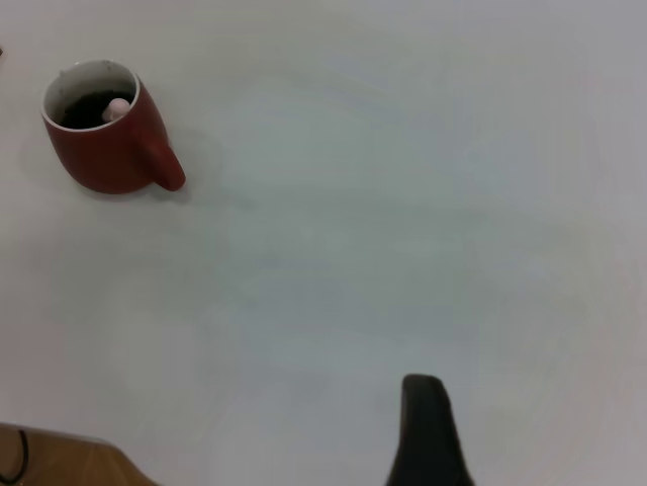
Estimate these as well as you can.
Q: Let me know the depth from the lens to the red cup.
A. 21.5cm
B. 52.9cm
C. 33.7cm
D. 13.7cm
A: B. 52.9cm
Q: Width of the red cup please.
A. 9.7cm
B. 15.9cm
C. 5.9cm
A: A. 9.7cm
